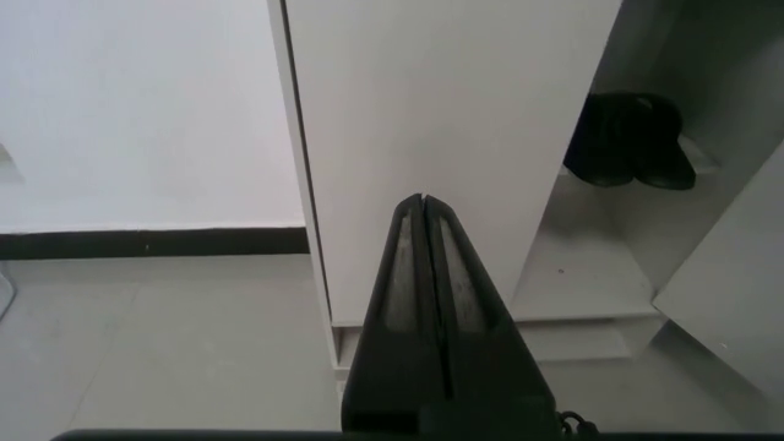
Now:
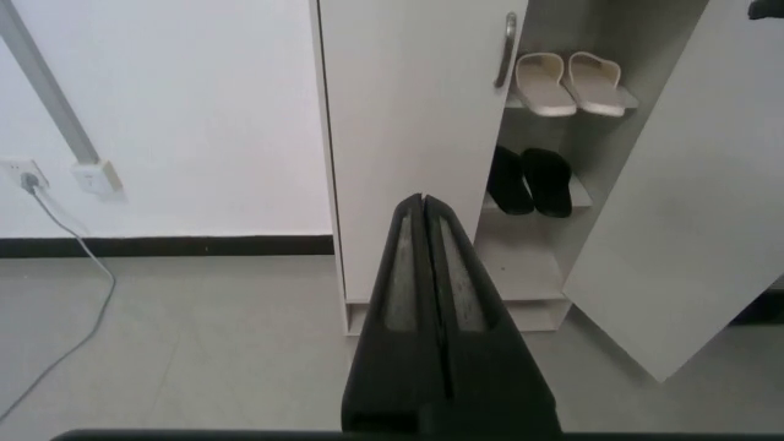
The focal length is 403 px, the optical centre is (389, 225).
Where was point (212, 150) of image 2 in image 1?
[132, 100]
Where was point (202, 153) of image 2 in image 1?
[118, 106]
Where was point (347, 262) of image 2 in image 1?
[327, 266]
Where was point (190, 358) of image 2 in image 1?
[102, 408]
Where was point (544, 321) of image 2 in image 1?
[615, 345]
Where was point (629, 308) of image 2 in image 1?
out of view
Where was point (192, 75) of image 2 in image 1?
out of view
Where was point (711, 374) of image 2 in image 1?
out of view
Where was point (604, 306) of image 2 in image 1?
[738, 332]
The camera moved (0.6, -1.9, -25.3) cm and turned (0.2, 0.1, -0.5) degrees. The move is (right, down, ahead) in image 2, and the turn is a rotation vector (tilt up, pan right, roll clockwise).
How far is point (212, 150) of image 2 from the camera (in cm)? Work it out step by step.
In image 1: (132, 100)
Lens distortion: small
Corrected for the turn = (132, 100) rotated by (-0.2, -0.1, 0.5) degrees = (132, 99)
Parallax in x = 132 - 212 = -80 px
Pixels from centre = 132 - 389 = -257 px
Depth = (focal length · move right - pixels from centre · move ahead) / parallax = (403 · 0.6 - (-257) · (-25.3)) / (-80) = (241.8 - 6502.1) / (-80) = -6260.3 / (-80) = 78.3 cm
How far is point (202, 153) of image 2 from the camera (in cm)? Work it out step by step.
In image 1: (118, 106)
Lens distortion: small
Corrected for the turn = (118, 106) rotated by (-0.2, -0.1, 0.5) degrees = (118, 105)
Parallax in x = 118 - 202 = -84 px
Pixels from centre = 118 - 389 = -271 px
Depth = (focal length · move right - pixels from centre · move ahead) / parallax = (403 · 0.6 - (-271) · (-25.3)) / (-84) = (241.8 - 6856.3) / (-84) = -6614.5 / (-84) = 78.7 cm
